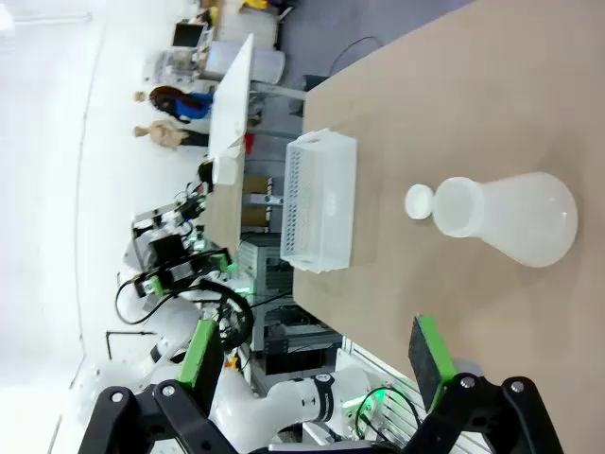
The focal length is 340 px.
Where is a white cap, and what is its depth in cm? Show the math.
Location: (419, 198)
Opposite edges: (418, 184), (418, 218)
Apparent size = 218 - 184 = 34 px
Real size ≈ 5.3 cm
Distance = focal length × real size / apparent size = 340 × 5.3 / 34 = 53.0 cm
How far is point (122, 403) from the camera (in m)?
0.082
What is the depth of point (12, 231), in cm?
351.4
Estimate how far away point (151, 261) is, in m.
0.495
